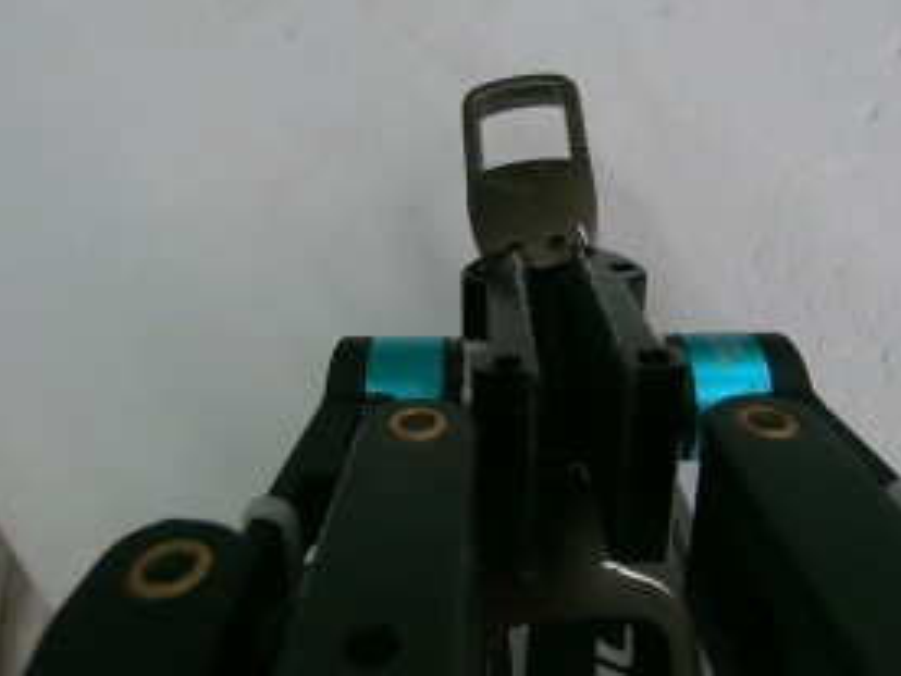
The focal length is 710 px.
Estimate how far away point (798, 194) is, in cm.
15.7
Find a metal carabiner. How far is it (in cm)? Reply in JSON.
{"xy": [527, 168], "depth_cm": 12.4}
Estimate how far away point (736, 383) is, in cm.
8.3
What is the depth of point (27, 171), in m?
0.173
